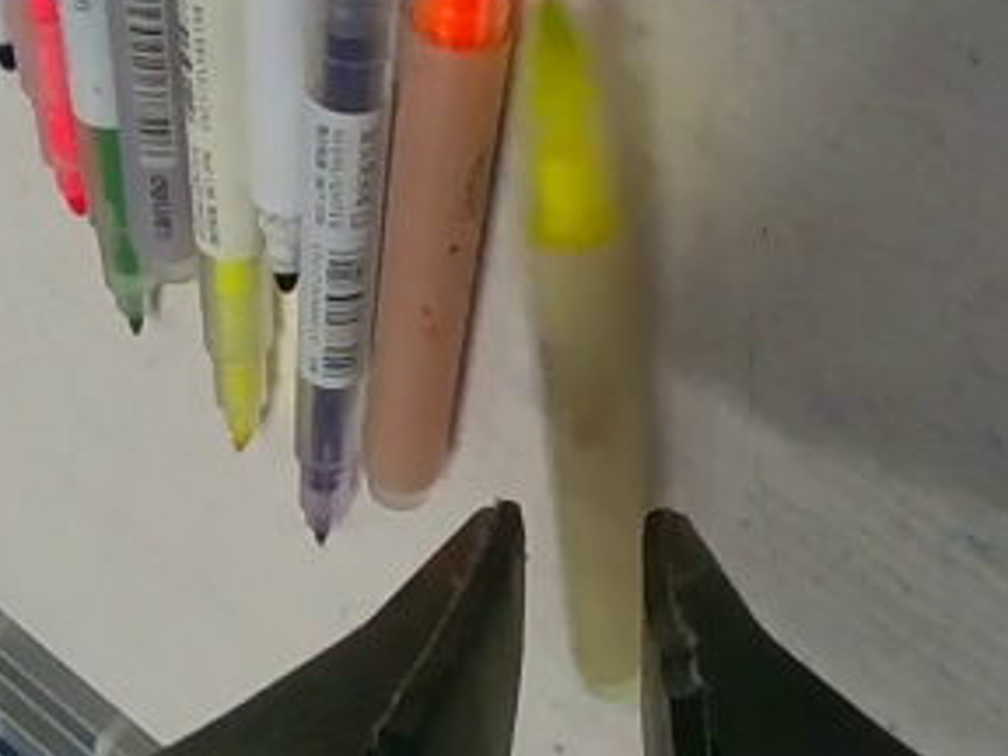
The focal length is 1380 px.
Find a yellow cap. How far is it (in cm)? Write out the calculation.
Location: (572, 176)
Endpoints: (569, 15), (574, 249)
Size in the image = √((574 - 569)² + (249 - 15)²) = 234 px
Real size ≈ 2.7 cm
Distance = focal length × real size / size in the image = 1380 × 2.7 / 234 = 15.9 cm
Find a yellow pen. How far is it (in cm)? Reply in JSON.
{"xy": [586, 295], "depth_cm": 16.1}
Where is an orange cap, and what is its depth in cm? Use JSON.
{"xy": [463, 8], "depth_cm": 13.7}
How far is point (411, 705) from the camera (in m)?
0.092
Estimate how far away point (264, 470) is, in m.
0.233
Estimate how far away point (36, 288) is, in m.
0.241
